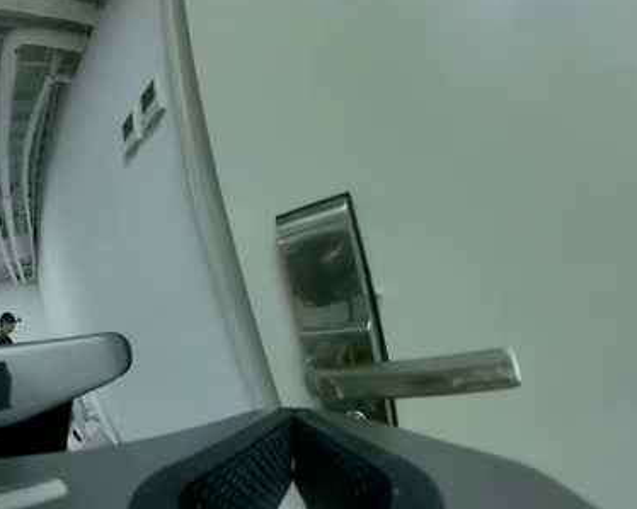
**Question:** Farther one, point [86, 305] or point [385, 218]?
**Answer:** point [86, 305]

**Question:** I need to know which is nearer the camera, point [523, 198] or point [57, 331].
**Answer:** point [523, 198]

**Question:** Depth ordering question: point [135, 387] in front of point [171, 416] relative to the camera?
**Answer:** No.

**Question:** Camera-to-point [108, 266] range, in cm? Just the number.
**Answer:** 64.4

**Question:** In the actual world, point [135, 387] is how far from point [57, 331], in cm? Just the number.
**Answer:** 137.7

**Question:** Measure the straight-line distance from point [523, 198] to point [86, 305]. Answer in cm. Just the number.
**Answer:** 137.9

